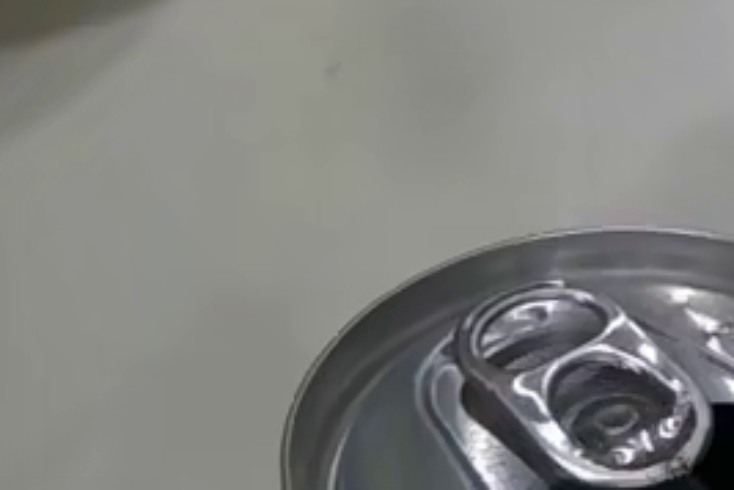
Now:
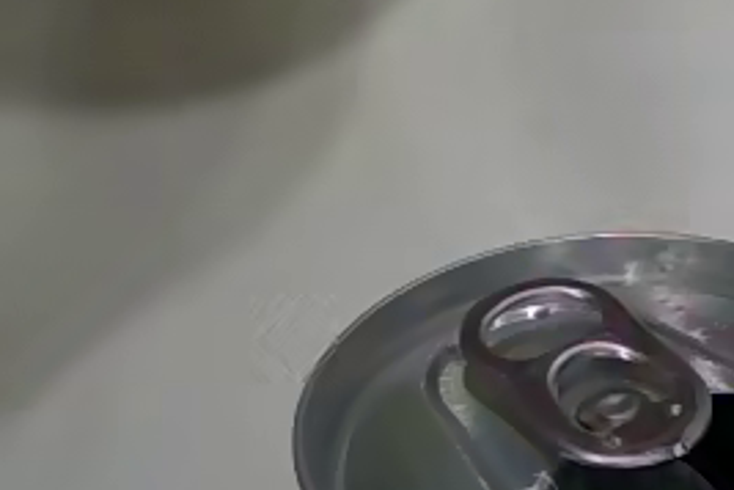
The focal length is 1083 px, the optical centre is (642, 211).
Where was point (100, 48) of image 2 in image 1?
out of view
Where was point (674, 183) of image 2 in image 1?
[474, 95]
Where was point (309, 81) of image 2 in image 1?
[94, 37]
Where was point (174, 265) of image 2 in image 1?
out of view
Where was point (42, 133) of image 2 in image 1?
out of view
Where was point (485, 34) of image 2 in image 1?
out of view
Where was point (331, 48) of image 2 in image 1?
[127, 13]
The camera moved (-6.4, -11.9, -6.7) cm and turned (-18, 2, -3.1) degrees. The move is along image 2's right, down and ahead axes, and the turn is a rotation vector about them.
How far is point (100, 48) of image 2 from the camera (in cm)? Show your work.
Match in image 1: out of view, so can't triangulate
Estimated depth: about 36.4 cm
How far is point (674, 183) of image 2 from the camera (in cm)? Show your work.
Match in image 1: (474, 95)
Lens distortion: small
Without the rotation = (474, 95) rotated by (18, -2, 3.1) degrees = (435, -287)
Parallax in y = -287 - 183 = -470 px
Pixels from centre = -287 - 211 = -498 px
Depth = (focal length * move down - pixels from centre * move ahead) / parallax = (1083 * (-11.9) - (-498) * (-6.7)) / (-470) = (-12887.7 - 3336.6) / (-470) = -16224.3 / (-470) = 34.5 cm
